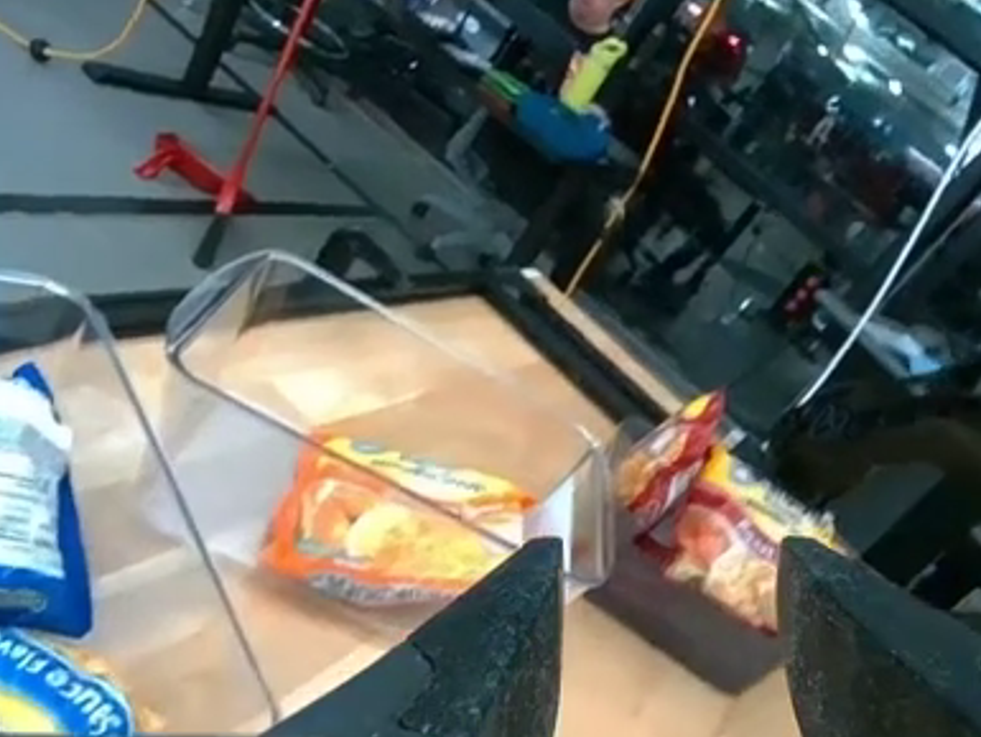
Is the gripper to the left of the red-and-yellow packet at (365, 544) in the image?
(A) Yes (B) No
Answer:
B
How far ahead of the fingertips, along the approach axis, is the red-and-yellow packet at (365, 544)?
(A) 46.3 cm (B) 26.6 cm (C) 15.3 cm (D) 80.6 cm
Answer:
B
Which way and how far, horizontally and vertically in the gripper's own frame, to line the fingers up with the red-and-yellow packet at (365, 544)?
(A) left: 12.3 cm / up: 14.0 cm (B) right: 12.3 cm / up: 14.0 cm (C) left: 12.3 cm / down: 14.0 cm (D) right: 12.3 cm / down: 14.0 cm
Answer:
C
